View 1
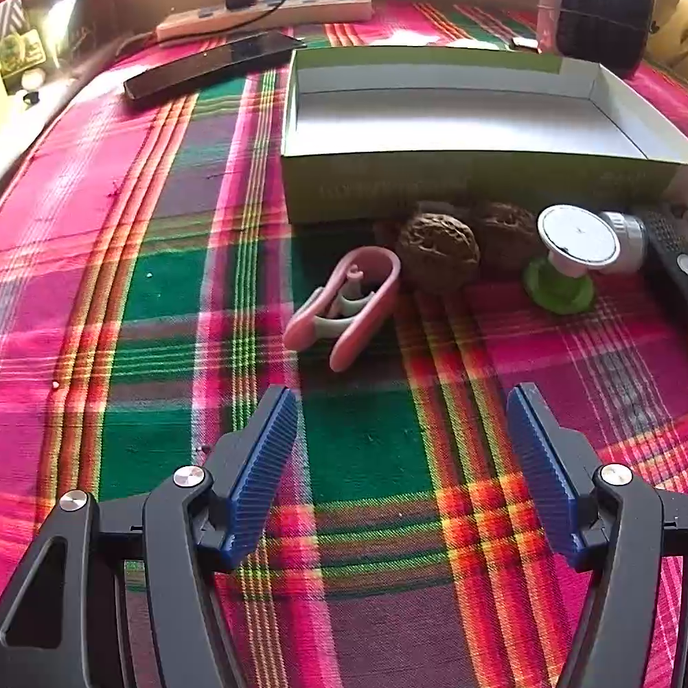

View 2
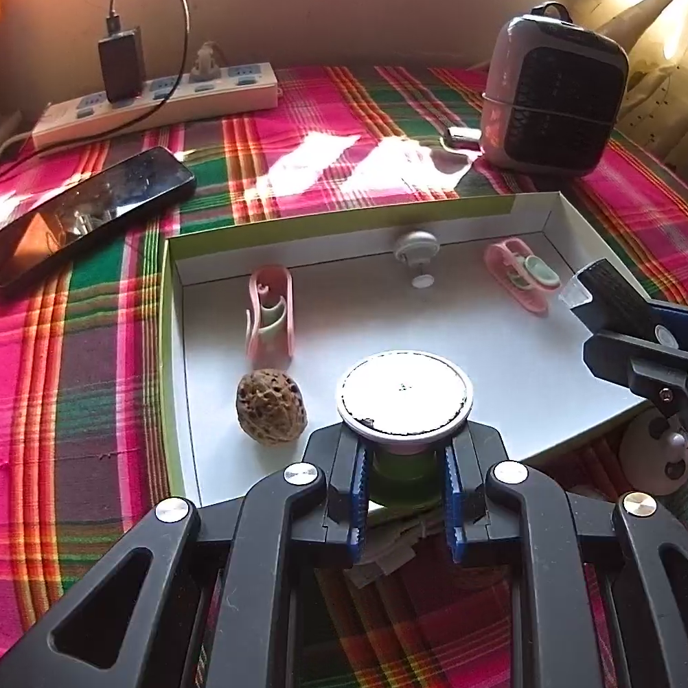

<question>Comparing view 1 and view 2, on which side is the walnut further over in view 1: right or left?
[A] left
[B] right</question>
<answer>[B] right</answer>
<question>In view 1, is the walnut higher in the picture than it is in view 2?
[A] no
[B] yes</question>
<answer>[B] yes</answer>
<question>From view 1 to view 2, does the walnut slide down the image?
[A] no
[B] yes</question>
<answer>[B] yes</answer>
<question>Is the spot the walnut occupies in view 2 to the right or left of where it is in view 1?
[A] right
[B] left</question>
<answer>[B] left</answer>
